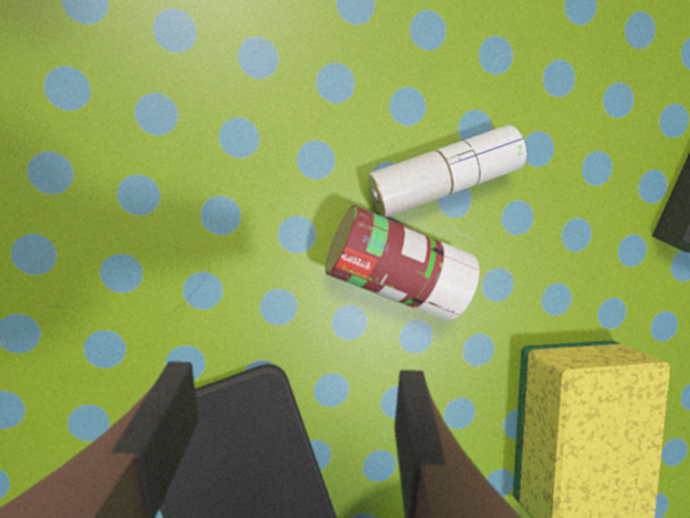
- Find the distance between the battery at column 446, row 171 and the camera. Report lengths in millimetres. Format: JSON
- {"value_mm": 204}
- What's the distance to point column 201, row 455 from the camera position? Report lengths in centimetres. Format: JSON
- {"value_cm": 21.5}
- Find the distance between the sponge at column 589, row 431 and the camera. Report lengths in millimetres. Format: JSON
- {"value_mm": 217}
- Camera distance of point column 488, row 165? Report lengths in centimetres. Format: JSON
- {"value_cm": 20.8}
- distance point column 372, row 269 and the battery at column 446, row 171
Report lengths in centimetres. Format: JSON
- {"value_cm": 5.5}
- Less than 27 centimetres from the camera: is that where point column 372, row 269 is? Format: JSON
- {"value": true}
